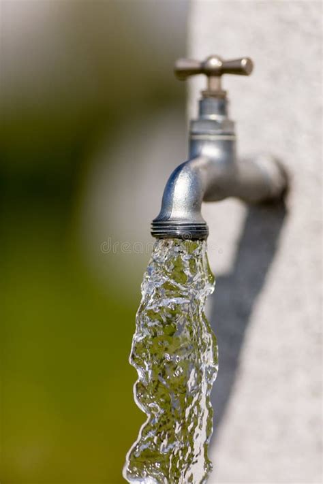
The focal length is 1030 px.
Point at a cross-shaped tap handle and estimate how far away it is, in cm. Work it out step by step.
Pixel: (212, 71)
Edge pixels: (174, 72), (252, 69)
Size in pixels = sqrt((252 - 174)^2 + (72 - 69)^2) = 78 px
Real size ≈ 4.4 cm
Depth = focal length * real size / size in pixels = 1030 * 4.4 / 78 = 58.1 cm
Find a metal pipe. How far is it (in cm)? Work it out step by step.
Pixel: (214, 175)
Edge pixels: (165, 237), (234, 133)
Size in pixels = sqrt((234 - 165)^2 + (237 - 133)^2) = 125 px
Real size ≈ 7.0 cm
Depth = focal length * real size / size in pixels = 1030 * 7.0 / 125 = 57.7 cm
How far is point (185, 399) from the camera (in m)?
0.533
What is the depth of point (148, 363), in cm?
53.2
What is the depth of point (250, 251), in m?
0.631
